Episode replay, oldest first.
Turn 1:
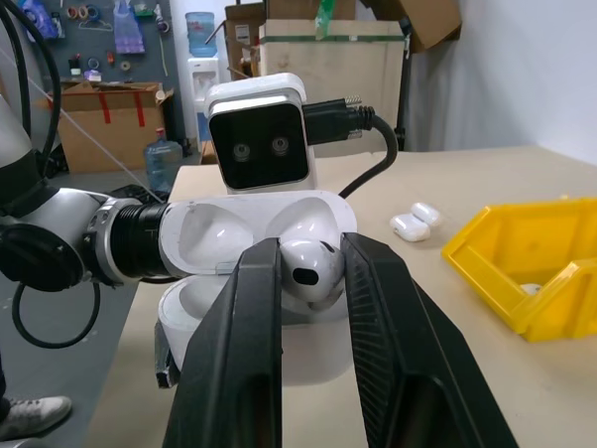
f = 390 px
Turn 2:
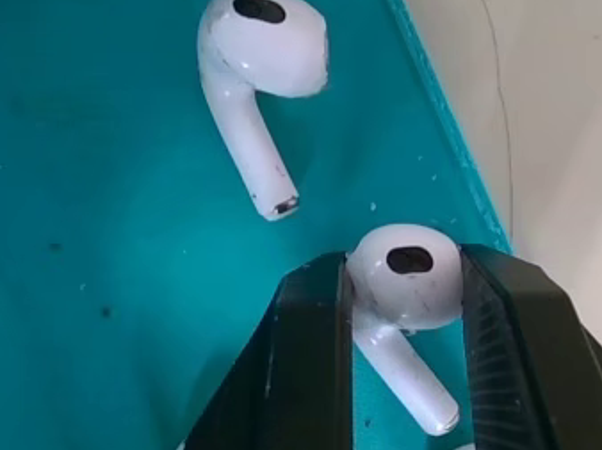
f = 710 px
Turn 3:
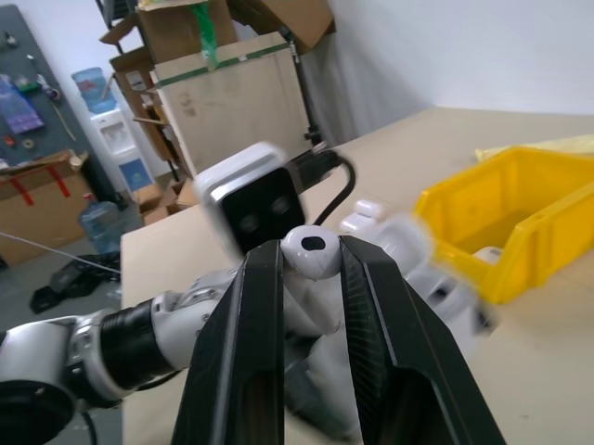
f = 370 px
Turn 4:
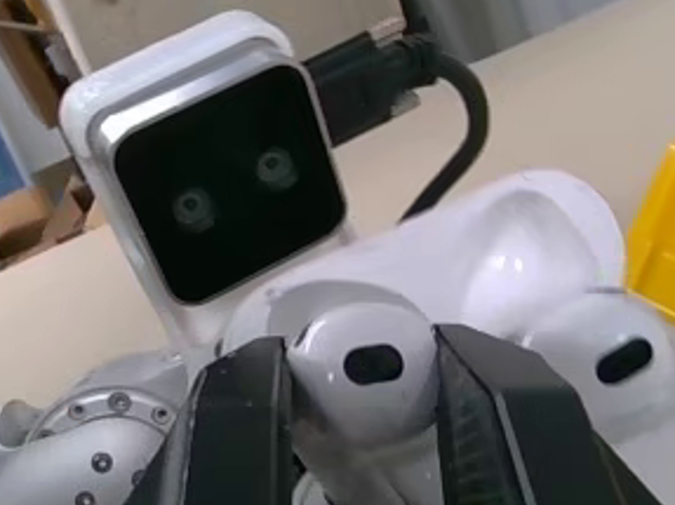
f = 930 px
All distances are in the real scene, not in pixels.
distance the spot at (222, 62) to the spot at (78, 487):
12.8 cm
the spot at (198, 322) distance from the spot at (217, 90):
5.0 cm
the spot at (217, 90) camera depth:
17.8 cm
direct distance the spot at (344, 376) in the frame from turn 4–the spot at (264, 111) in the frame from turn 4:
9.6 cm
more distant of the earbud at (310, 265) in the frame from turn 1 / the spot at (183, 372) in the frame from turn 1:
the earbud at (310, 265) in the frame from turn 1
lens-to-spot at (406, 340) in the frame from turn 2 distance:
12.3 cm
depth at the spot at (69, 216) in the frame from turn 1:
27.7 cm
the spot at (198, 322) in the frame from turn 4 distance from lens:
19.8 cm
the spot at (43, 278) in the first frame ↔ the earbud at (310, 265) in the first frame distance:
25.6 cm
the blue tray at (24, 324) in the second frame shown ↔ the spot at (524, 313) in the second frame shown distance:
9.2 cm
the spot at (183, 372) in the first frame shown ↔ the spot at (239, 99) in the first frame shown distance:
13.3 cm
